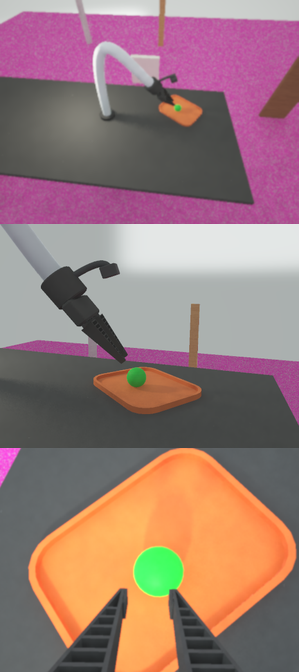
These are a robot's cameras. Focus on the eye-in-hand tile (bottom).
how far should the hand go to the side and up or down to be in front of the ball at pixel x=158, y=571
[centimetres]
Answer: 0.8 cm to the right, 0.6 cm up
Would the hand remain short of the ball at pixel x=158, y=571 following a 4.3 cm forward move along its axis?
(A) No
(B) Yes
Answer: A
